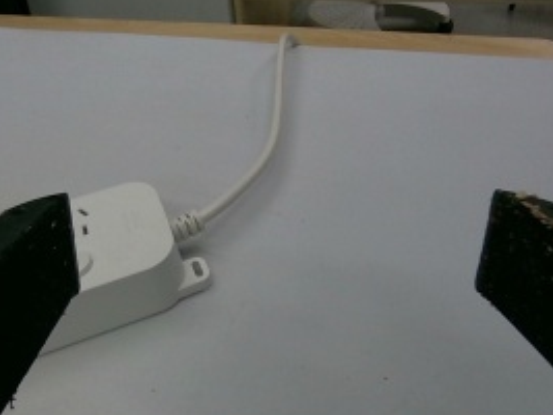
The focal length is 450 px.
Depth estimate for the point at (x=406, y=351), please.
A. 0.297 metres
B. 0.195 metres
C. 0.453 metres
-> B.
From the camera's point of view, which is nearer: the strip @ (x=129, y=245) or the point at (x=63, y=7)?
A. the point at (x=63, y=7)
B. the strip @ (x=129, y=245)
-> B.
The point at (x=404, y=117) — depth?
A. 0.231 metres
B. 0.480 metres
C. 0.160 metres
D. 0.333 metres
-> D.
Give the range difference of the point at (x=154, y=44) relative to the point at (x=518, y=382).
A. 0.286 metres
B. 1.593 metres
C. 0.898 metres
D. 0.507 metres
-> A.
Based on this photo, what's the distance between the point at (x=518, y=382) and the point at (x=446, y=84)?
A. 0.150 metres
B. 0.424 metres
C. 0.714 metres
D. 0.252 metres
-> D.
What's the distance between the strip @ (x=129, y=245) and the point at (x=154, y=44)?
A. 0.336 metres
B. 0.201 metres
-> A.
Distance of the point at (x=446, y=84) from the lens?
A. 0.369 metres
B. 0.530 metres
-> A.
